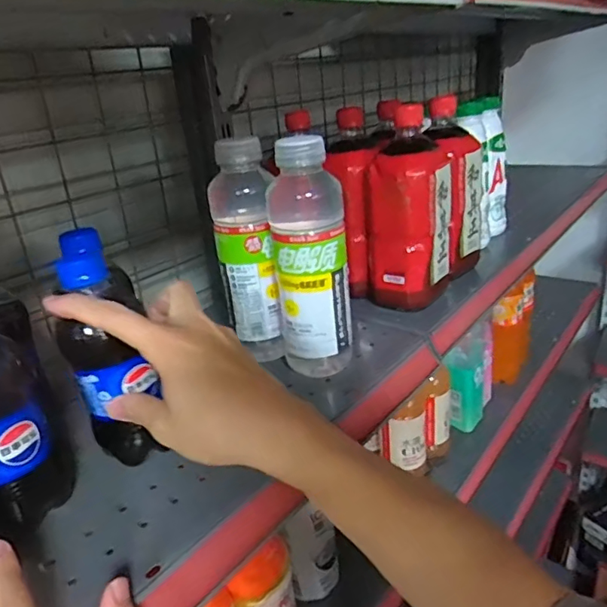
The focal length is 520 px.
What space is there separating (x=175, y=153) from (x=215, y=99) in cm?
12.0

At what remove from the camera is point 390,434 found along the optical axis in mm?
700

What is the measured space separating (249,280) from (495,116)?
0.472 meters

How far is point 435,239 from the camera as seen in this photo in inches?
22.01

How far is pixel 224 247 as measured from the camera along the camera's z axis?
0.467 metres

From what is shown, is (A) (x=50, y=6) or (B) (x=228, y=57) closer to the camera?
(A) (x=50, y=6)

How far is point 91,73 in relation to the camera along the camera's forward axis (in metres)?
0.500

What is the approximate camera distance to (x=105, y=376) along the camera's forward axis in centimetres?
35.7

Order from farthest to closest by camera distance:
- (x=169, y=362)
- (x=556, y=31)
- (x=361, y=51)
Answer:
1. (x=556, y=31)
2. (x=361, y=51)
3. (x=169, y=362)

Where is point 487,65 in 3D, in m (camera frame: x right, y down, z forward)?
(0.436, -0.562, 1.228)

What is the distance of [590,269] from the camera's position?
1627 mm

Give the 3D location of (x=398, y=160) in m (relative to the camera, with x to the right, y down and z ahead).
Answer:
(0.097, -0.146, 0.531)

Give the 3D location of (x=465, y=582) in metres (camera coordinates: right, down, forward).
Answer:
(0.111, 0.192, 0.357)

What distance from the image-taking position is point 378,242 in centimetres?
56.4

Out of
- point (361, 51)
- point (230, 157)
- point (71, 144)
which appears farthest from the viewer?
point (361, 51)

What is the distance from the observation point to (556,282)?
136.3cm

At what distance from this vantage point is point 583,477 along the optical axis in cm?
187.7

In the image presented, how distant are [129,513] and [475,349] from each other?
0.567 meters

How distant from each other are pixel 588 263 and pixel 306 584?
1.434 m

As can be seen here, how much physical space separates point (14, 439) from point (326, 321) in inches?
9.78

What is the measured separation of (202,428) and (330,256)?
187 millimetres

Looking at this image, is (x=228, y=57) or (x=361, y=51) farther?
(x=361, y=51)

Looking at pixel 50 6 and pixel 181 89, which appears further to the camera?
pixel 181 89
